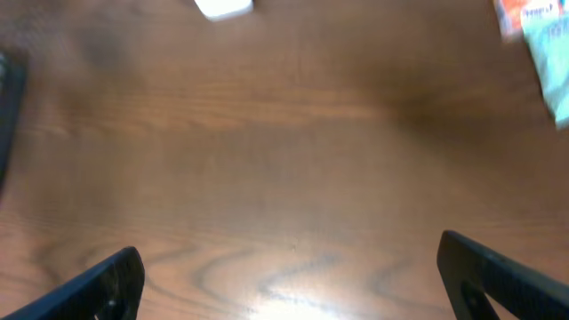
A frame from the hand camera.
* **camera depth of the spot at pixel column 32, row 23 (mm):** 611
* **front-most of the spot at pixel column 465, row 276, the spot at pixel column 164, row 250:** spot at pixel column 465, row 276
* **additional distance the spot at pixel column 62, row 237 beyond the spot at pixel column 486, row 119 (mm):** 123
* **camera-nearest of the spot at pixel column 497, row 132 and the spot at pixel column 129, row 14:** spot at pixel column 497, row 132
